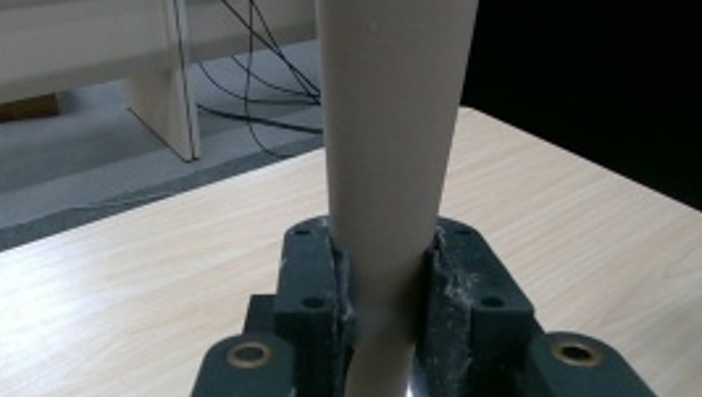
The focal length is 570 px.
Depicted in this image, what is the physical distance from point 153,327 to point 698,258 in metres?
0.464

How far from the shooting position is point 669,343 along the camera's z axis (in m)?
0.423

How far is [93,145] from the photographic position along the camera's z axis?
5.895 feet

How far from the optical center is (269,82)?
87.43 inches

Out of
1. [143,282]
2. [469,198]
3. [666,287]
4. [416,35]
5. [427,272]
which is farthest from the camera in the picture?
[469,198]

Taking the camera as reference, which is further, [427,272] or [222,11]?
[222,11]

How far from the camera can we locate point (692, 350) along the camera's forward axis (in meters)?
0.418

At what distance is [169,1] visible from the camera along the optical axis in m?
1.490

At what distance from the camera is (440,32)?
0.224 ft

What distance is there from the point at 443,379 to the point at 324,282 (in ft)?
0.080

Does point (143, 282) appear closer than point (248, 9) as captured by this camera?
Yes

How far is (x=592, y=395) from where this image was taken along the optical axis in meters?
0.063

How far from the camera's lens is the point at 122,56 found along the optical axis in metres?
1.502

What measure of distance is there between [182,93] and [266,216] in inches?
48.99

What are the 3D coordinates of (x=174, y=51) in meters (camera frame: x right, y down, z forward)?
(-0.487, -0.406, 1.577)

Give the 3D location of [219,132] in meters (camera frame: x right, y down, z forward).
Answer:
(-0.444, -0.220, 1.921)

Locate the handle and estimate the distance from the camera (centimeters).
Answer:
(393, 145), 7.8 centimeters

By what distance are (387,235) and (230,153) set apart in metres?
1.775
